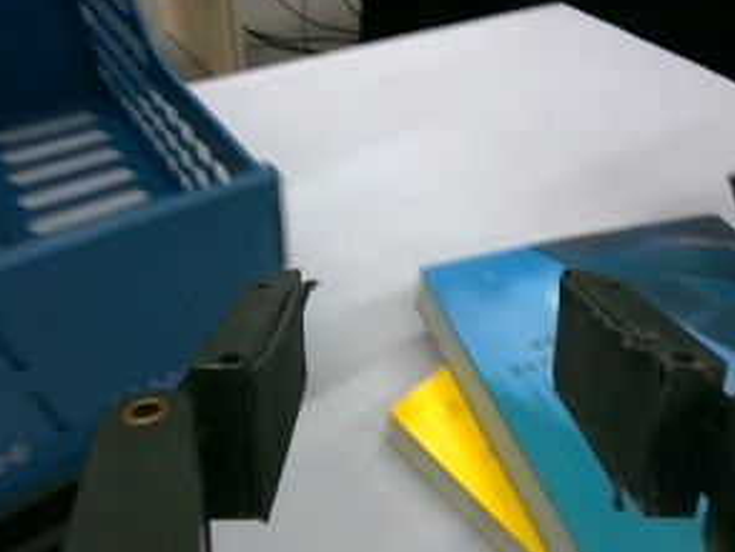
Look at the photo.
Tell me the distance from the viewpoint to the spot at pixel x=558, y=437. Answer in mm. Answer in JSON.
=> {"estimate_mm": 173}
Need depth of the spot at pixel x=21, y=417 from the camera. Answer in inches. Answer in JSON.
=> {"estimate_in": 6.5}
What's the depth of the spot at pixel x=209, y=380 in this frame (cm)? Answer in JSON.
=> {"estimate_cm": 6.8}
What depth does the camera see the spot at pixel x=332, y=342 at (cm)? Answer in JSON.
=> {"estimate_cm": 23.8}
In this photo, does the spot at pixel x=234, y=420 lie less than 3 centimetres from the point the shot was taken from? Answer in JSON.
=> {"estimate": false}
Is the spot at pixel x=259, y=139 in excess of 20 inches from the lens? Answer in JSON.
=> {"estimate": false}
